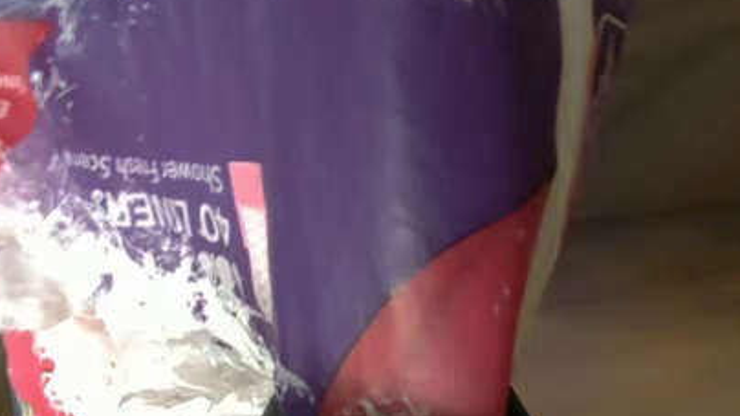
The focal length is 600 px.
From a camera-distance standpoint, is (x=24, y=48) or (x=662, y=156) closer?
(x=24, y=48)

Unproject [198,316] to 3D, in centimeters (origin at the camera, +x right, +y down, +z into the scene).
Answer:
(-2.6, 1.6, 9.2)

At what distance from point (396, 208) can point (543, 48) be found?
0.072ft

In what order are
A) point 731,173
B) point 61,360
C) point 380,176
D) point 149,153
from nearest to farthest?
point 380,176 → point 149,153 → point 61,360 → point 731,173

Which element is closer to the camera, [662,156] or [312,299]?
[312,299]

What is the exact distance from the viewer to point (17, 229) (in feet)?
0.356

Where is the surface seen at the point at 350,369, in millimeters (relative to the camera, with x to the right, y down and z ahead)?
(-2, 17, 64)

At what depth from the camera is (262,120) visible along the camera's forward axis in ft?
0.233

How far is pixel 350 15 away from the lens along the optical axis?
61 millimetres

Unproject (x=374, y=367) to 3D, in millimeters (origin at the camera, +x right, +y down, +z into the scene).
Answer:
(0, 16, 63)

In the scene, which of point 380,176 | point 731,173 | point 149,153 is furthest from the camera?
point 731,173

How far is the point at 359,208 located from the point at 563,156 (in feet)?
0.073

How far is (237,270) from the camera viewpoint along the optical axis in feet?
0.265

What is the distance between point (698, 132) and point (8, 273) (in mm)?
196

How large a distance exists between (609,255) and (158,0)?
0.168 m

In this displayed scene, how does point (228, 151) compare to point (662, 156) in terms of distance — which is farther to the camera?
point (662, 156)

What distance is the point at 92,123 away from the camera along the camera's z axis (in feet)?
0.307

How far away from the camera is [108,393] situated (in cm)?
11.1

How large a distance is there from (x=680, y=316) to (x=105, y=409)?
0.530 ft

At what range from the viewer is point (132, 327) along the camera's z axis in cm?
10.2

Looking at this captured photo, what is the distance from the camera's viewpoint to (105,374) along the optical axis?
11.0 cm

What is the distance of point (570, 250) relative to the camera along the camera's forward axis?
20.9 centimetres
